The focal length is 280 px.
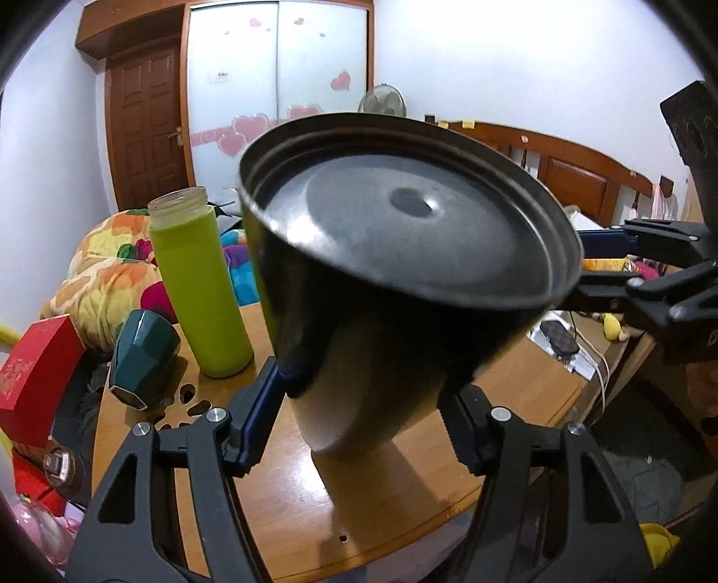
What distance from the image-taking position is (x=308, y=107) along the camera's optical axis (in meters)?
1.828

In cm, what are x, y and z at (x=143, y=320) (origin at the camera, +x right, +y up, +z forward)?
(-21.9, -3.1, 21.5)

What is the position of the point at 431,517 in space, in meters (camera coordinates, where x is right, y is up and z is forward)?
(0.050, -0.159, 0.139)

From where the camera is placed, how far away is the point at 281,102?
1.717m

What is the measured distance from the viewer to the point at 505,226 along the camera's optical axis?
3.35 inches

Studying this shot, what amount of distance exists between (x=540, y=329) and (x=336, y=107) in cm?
221.0

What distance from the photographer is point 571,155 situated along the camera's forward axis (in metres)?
0.815

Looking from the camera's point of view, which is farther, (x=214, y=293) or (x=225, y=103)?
(x=225, y=103)

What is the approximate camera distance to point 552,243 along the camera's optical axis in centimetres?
7.4

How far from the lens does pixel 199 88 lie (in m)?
1.365

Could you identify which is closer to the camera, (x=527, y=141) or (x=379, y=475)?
(x=379, y=475)

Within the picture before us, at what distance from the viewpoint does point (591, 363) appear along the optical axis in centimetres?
46.7

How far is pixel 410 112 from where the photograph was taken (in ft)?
5.475

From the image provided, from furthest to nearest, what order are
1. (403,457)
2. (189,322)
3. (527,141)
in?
1. (527,141)
2. (189,322)
3. (403,457)

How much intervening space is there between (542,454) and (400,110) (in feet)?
6.853

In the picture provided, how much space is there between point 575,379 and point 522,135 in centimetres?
126.2

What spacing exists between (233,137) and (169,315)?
1.855m

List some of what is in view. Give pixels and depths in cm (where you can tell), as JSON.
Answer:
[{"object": "teal cup", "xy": [142, 359], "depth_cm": 19.6}, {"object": "black metal cup", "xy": [382, 278]}, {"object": "red box", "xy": [34, 381]}, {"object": "wooden table", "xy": [404, 516], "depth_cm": 14.1}]
